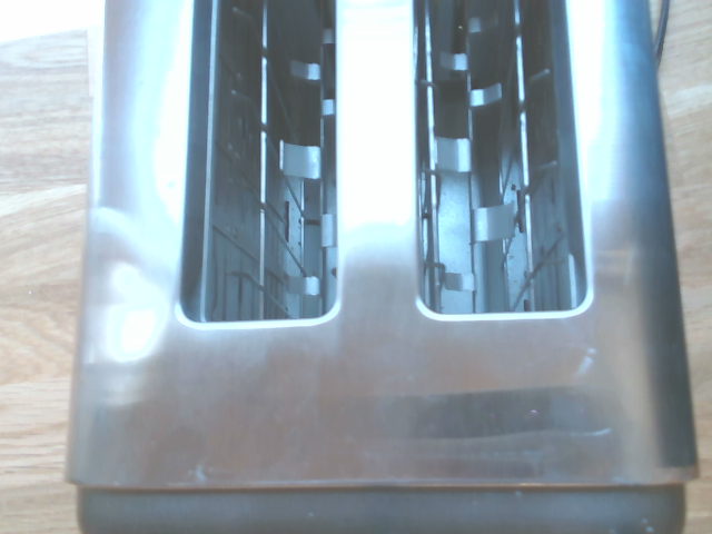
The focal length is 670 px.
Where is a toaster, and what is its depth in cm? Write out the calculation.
Pixel: (368, 388)
Opposite edges: (85, 266), (676, 266)
Apparent size = 676 - 85 = 591 px
True size ≈ 13.9 cm
Depth = focal length * true size / apparent size = 670 * 13.9 / 591 = 15.8 cm
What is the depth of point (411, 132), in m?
0.162
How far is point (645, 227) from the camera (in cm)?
15.3
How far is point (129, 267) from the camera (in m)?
0.161
